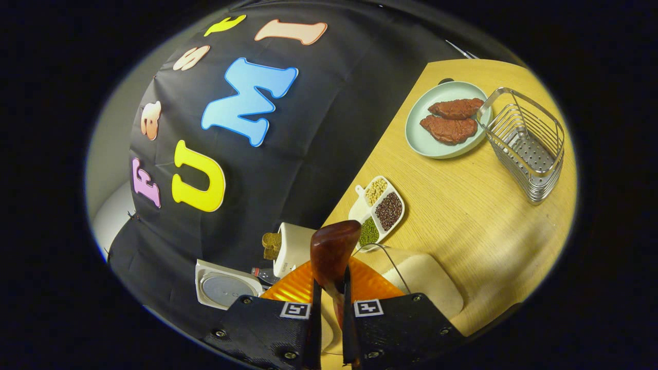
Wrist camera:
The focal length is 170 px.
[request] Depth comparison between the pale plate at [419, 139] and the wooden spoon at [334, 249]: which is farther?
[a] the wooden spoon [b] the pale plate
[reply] [b] the pale plate
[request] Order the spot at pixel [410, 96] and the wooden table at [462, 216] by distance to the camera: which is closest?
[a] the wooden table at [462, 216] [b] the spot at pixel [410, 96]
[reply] [a] the wooden table at [462, 216]
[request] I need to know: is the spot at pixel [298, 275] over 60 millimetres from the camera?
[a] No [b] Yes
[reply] [b] Yes
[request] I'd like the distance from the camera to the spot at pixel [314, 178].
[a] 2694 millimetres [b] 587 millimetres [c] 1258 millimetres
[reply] [b] 587 millimetres
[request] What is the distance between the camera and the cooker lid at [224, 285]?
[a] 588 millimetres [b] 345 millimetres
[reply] [b] 345 millimetres
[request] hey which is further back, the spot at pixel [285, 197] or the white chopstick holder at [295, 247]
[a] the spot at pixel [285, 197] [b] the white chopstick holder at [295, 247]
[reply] [a] the spot at pixel [285, 197]
